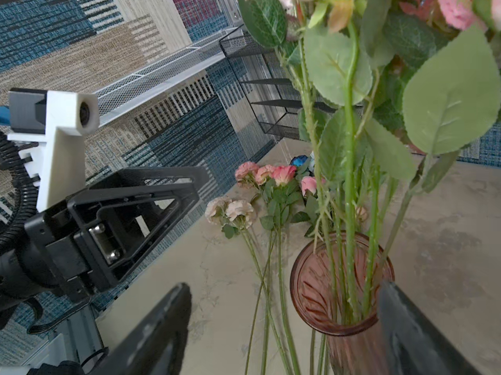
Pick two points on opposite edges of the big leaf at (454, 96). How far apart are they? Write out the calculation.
Real size ≈ 4.7 cm
Edges: (426, 61), (484, 133)
Size in the image = √((484 - 426)² + (133 - 61)²) = 92 px
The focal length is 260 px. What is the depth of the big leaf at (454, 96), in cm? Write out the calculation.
Distance = focal length · real size / size in the image = 260 · 4.7 / 92 = 13.3 cm
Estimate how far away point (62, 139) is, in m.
0.221
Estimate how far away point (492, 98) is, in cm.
12.7
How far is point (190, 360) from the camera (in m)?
0.462
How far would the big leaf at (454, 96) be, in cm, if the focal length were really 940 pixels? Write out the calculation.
Distance = focal length · real size / size in the image = 940 · 4.7 / 92 = 48.0 cm
